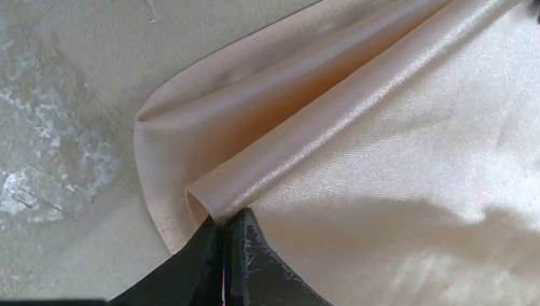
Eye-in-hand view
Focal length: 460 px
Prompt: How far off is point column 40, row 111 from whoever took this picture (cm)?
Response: approx. 16.2 centimeters

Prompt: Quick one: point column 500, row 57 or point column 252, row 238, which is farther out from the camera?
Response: point column 500, row 57

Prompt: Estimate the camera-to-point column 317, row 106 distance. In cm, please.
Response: approx. 18.9 centimeters

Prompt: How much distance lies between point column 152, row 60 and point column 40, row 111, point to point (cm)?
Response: approx. 4.4 centimeters

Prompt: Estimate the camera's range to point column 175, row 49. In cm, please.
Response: approx. 17.2 centimeters

